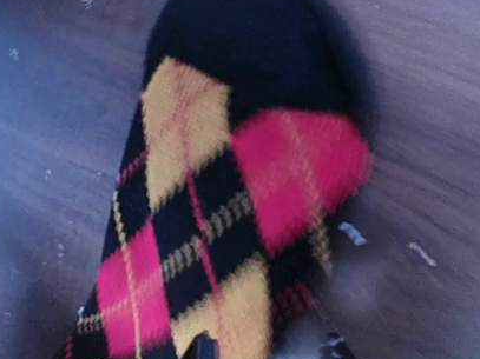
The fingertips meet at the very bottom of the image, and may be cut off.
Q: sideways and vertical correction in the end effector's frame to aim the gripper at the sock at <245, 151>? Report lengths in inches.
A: 0.2 inches to the left, then 1.5 inches up
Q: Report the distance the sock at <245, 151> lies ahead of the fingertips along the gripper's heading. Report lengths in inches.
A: around 1.5 inches
